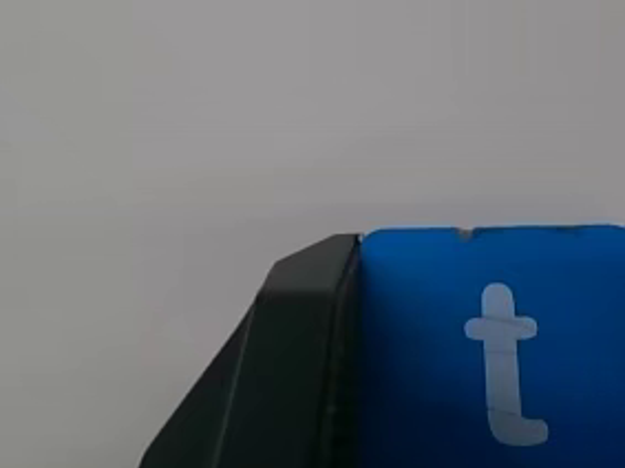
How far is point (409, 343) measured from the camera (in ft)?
0.295

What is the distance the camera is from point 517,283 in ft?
0.296

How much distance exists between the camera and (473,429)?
86 millimetres

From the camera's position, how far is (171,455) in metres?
0.067

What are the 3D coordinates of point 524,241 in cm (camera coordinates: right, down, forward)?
(2.3, 0.1, 9.2)

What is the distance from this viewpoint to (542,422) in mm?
85

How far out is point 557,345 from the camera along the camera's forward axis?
0.287 feet

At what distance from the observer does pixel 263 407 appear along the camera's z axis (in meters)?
0.067

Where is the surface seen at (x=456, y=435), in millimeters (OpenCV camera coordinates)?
(14, 20, 86)

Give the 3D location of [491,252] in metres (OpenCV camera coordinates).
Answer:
(0.019, 0.002, 0.092)

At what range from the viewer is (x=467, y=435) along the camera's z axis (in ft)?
0.283

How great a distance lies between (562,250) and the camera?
9.1 cm
